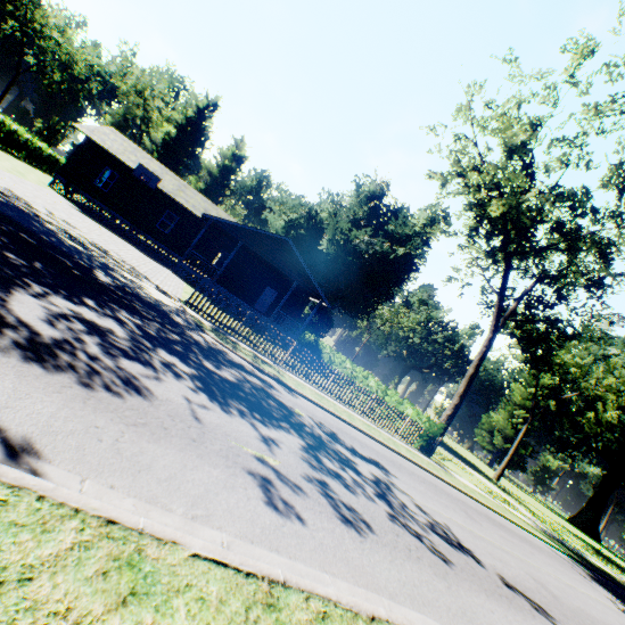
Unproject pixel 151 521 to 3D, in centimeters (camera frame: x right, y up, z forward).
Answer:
(-127, -165, 296)

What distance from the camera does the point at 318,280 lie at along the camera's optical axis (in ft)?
146

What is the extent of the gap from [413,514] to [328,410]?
5.46 m

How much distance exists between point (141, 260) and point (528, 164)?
2226cm

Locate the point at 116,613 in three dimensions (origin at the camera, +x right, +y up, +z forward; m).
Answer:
(-1.12, -1.71, 2.15)

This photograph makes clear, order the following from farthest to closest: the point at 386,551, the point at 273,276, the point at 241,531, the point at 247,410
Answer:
the point at 273,276, the point at 247,410, the point at 386,551, the point at 241,531

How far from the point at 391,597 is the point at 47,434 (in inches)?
164

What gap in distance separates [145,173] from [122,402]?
2607 centimetres

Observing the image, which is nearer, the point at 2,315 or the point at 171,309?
the point at 2,315

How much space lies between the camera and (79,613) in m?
2.03

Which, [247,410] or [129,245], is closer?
[247,410]

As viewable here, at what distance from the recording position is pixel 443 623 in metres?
4.57

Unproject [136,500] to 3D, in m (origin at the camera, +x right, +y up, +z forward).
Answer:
(-1.53, -1.63, 3.25)

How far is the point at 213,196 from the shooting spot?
212 ft

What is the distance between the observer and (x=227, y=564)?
3.05 metres

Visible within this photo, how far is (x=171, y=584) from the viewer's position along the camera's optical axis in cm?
255

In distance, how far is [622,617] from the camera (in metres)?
12.6

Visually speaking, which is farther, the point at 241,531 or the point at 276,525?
the point at 276,525

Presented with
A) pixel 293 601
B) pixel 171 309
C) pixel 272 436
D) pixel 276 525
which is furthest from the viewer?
pixel 171 309

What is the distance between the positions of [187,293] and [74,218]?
6665mm

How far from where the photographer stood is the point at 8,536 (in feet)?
7.09

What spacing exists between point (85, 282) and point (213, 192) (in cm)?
6025

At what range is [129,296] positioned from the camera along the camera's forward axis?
32.8 ft
